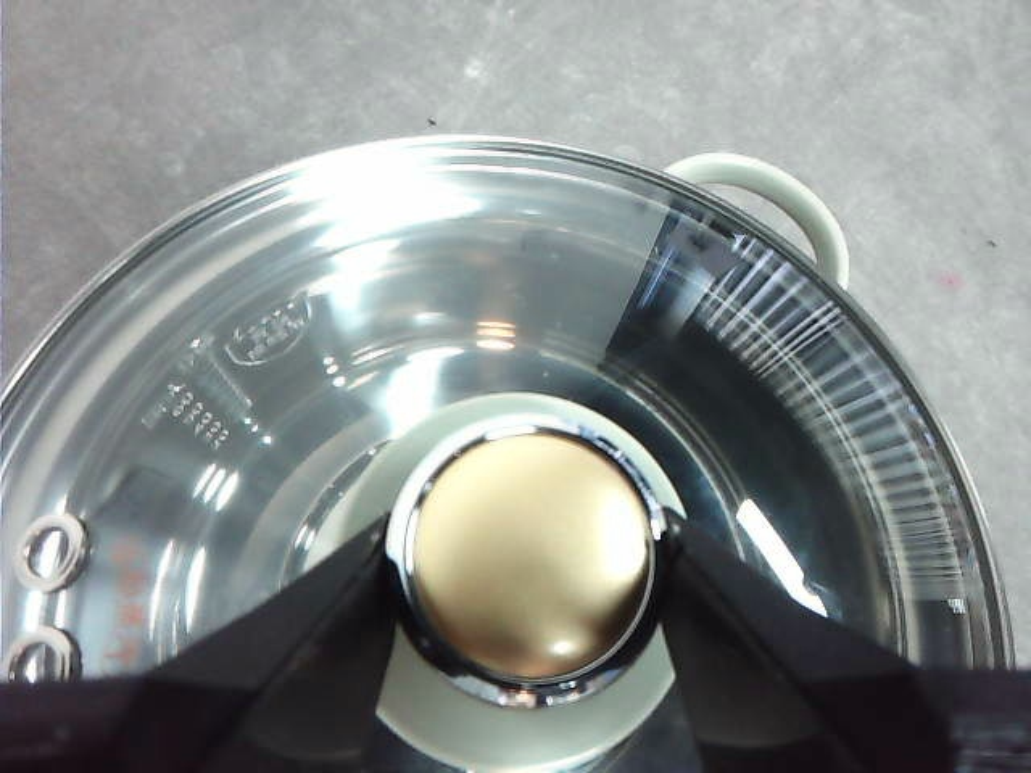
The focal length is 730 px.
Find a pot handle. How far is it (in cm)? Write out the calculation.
Location: (746, 173)
Opposite edges: (700, 155), (848, 253)
Size in pixels = √((848 - 700)² + (253 - 155)²) = 178 px
Actual size ≈ 5.6 cm
Distance = focal length · actual size / size in pixels = 730 · 5.6 / 178 = 23.0 cm
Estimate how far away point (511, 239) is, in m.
0.223
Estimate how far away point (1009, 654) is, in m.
0.170
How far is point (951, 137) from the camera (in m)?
0.408
